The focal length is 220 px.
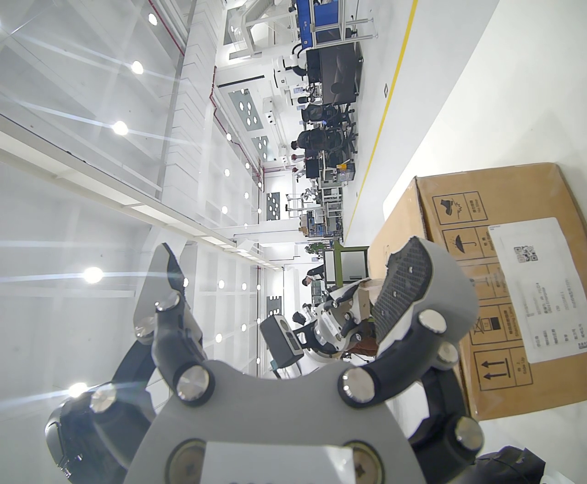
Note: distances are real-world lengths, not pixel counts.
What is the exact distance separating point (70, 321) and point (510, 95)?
16.094 feet

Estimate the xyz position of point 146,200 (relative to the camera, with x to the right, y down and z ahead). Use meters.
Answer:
(-2.435, -0.587, 3.812)

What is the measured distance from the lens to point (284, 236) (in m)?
6.421

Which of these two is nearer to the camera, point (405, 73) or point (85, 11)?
point (405, 73)

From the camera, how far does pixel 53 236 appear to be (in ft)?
10.236

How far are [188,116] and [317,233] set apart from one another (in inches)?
167.26

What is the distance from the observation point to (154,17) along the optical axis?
13.005 feet

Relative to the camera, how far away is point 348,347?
312mm

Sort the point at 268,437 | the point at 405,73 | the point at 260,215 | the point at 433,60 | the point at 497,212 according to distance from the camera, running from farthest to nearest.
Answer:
the point at 260,215 → the point at 405,73 → the point at 433,60 → the point at 497,212 → the point at 268,437

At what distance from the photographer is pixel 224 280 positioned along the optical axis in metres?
5.945

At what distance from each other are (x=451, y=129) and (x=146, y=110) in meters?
5.227

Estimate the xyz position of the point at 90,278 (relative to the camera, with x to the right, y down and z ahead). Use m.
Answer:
(-3.211, 0.737, 3.507)

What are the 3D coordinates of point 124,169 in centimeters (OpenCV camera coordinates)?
(-285.3, -115.3, 382.6)

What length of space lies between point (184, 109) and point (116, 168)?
1.939m

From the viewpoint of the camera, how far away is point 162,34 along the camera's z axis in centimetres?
419.0

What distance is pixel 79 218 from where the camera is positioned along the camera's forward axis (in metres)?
3.418

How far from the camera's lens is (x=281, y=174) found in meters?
6.623

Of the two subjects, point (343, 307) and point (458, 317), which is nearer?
point (458, 317)

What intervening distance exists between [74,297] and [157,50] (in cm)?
478.7

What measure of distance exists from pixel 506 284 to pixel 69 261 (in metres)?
4.739

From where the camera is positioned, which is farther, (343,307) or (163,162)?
(163,162)

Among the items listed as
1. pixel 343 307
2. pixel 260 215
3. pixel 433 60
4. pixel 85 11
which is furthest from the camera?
pixel 260 215

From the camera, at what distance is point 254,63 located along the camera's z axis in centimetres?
520.2
